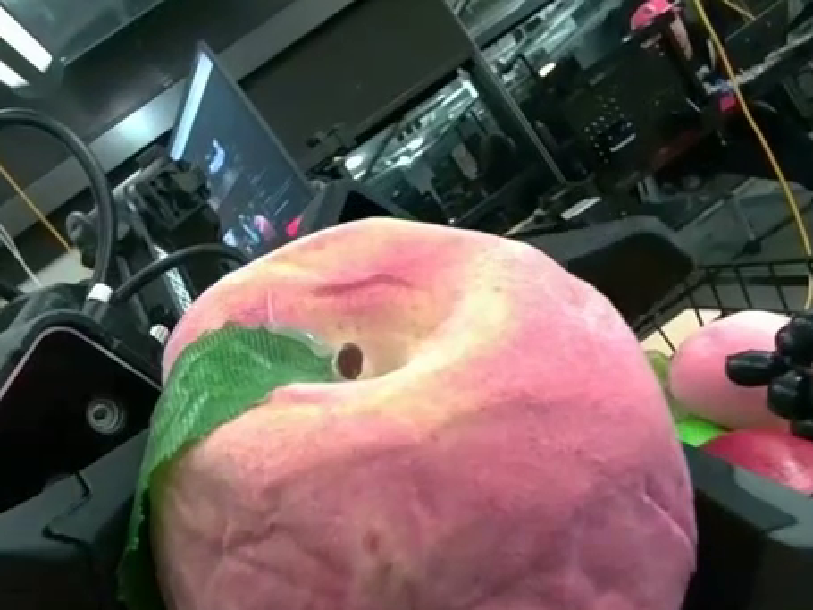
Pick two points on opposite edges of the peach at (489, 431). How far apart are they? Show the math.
True size ≈ 5.2 cm
Edges: (217, 431), (672, 431)
Size in pixels = 672 - 217 = 455 px
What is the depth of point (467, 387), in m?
0.063
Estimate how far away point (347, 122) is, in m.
3.338
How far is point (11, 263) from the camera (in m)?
3.122
